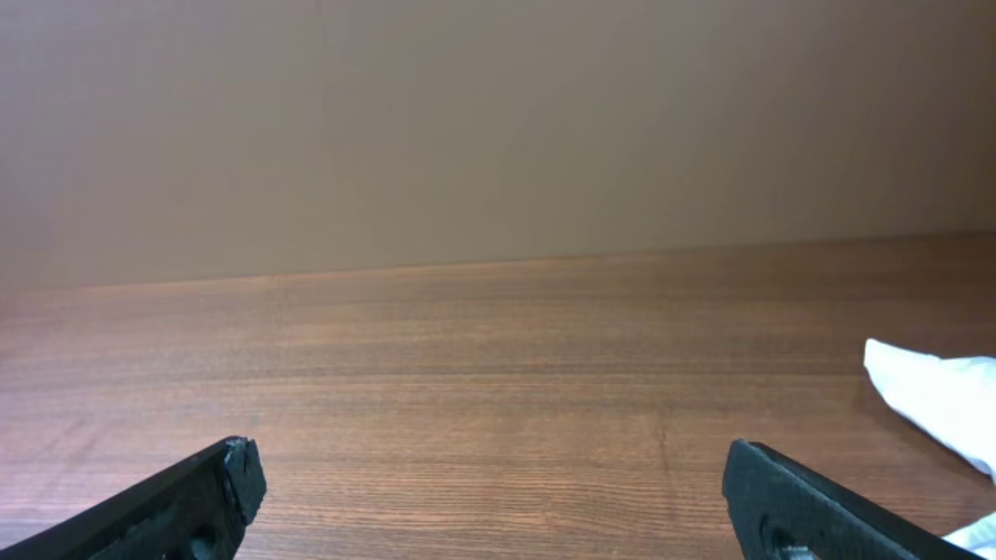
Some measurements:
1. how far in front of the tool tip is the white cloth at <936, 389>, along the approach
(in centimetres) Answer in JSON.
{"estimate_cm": 18.7}
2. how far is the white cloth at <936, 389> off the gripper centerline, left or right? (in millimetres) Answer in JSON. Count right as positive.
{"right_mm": 277}
